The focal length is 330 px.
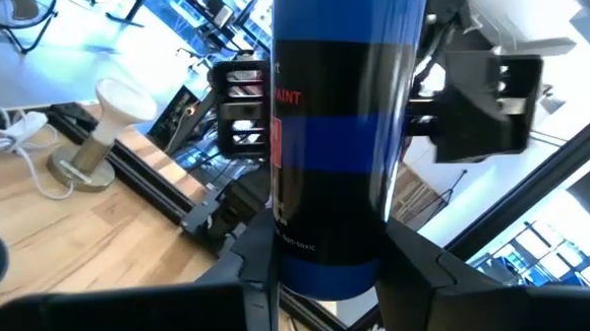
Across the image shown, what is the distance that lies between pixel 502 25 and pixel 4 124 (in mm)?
4594

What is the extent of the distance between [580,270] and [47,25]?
6.174 m

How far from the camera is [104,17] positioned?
3702 millimetres

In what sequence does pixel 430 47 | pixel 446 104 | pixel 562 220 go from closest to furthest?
1. pixel 446 104
2. pixel 430 47
3. pixel 562 220

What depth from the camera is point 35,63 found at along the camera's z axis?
2.240 meters

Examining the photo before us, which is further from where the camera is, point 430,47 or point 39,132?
point 39,132

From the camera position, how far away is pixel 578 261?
3.998 meters

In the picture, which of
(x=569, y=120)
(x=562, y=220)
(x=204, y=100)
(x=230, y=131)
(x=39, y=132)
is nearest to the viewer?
(x=230, y=131)

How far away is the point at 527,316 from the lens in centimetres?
3.6

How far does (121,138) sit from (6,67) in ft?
6.455

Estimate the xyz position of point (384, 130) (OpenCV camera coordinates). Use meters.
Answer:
(0.020, -0.008, 0.075)

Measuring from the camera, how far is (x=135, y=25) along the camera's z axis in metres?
4.232

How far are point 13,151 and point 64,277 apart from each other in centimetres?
22.7

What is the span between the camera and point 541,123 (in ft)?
12.803

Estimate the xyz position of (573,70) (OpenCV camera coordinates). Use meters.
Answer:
(2.882, -0.985, 3.336)

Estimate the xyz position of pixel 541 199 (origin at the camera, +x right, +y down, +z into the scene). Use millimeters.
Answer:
(420, 58, 547)

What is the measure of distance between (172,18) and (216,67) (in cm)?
457.4

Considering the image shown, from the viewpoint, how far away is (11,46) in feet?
7.234

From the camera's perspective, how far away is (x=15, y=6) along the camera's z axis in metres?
2.245

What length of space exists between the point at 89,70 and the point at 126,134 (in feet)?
7.832

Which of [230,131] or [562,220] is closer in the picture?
[230,131]

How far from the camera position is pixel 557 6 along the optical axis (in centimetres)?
289.8

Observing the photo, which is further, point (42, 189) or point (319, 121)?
point (42, 189)
